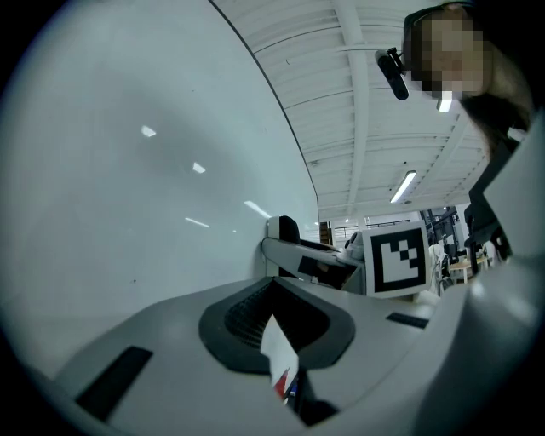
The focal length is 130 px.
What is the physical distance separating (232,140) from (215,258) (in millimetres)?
138

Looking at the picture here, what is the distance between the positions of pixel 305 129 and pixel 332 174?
3.518ft

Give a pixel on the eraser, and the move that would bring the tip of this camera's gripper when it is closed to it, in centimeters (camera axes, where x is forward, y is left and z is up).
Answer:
(283,229), offset (7.3, -0.8, 3.5)

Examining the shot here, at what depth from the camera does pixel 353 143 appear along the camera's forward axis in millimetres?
1598

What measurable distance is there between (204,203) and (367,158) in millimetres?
2512

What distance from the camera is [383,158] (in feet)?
5.476

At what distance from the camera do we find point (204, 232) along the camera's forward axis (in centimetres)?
10.3

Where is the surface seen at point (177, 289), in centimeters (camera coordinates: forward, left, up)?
(7.3, 6.9, -5.2)

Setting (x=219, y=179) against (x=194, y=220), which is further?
(x=219, y=179)

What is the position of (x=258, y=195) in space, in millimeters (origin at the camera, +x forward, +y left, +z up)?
(184, 21, 31)

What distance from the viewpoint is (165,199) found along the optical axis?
0.075 m

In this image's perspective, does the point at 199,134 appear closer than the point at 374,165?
Yes

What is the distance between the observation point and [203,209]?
10.4 centimetres

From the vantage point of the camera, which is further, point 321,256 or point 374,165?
point 374,165

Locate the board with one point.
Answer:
(128, 186)

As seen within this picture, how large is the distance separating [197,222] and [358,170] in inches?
104.38

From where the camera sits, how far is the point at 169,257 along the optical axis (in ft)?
0.240

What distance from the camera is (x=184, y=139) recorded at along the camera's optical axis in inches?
3.43

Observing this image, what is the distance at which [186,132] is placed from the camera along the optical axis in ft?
0.288
